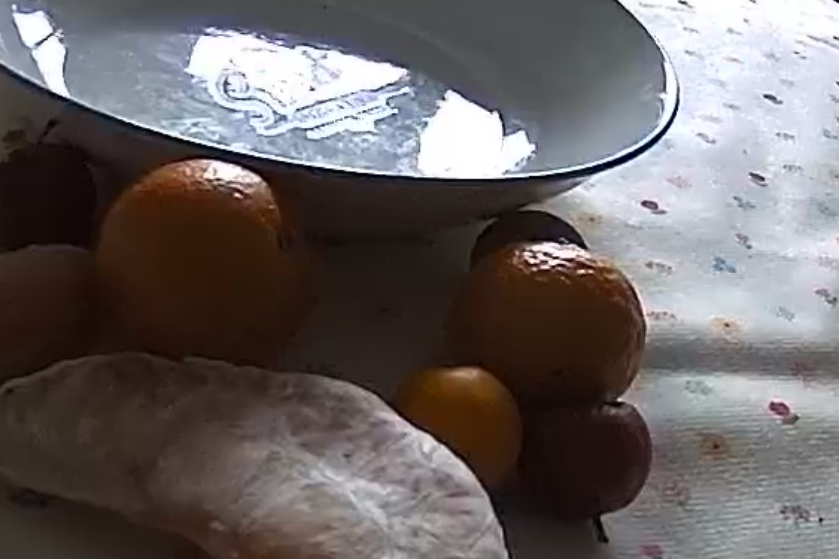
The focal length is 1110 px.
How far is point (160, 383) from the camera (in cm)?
18.6
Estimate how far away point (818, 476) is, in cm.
23.8
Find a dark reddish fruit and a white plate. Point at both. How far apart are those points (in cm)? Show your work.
Dark reddish fruit: pixel (586, 453), depth ≈ 20.2 cm
White plate: pixel (379, 49), depth ≈ 33.1 cm
Difference across the image ≈ 12.4 cm
Depth difference = 33.1 - 20.2 = 12.9 cm
Distance = sqrt(difference across the image^2 + depth difference^2) = sqrt(12.4^2 + 12.9^2) = 17.9 cm
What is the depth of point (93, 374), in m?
0.185
